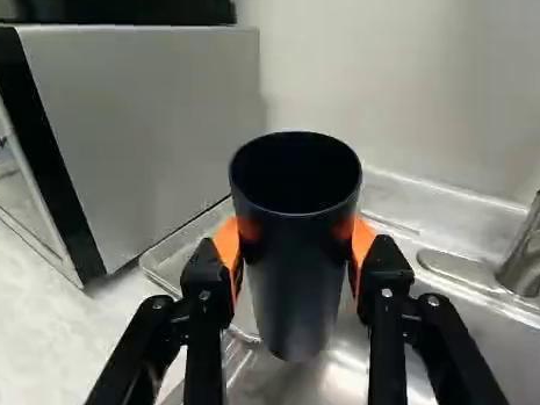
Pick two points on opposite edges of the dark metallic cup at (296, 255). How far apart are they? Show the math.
Real span ≈ 14.5 cm
Edges: (296, 131), (296, 360)
Apparent span = 360 - 131 = 229 px
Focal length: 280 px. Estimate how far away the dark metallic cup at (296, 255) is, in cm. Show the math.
Depth = focal length * real span / apparent span = 280 * 14.5 / 229 = 17.7 cm
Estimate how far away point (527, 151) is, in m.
0.418
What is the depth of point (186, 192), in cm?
44.6
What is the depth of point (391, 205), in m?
0.533
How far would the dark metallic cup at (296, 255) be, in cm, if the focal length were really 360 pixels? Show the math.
Depth = focal length * real span / apparent span = 360 * 14.5 / 229 = 22.8 cm
